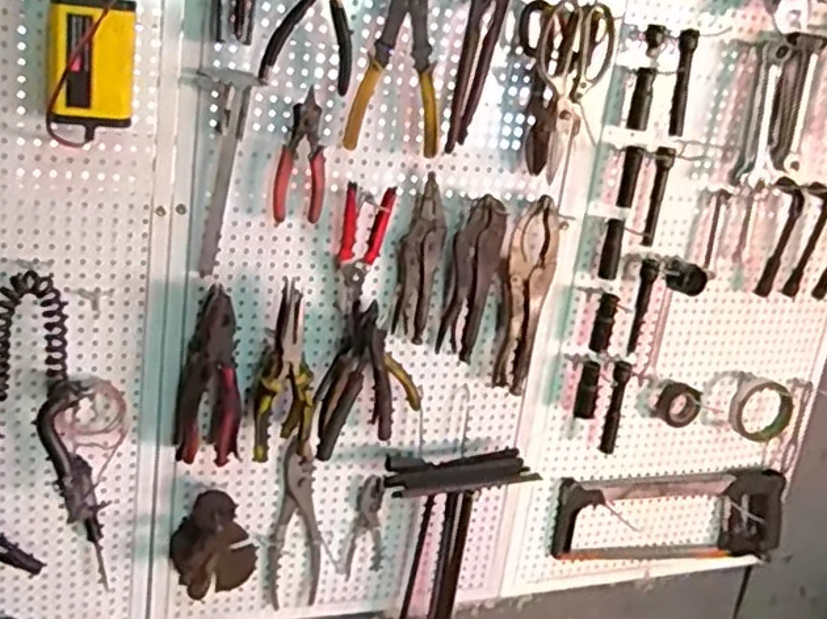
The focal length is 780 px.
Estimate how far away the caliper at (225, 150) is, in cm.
86.6
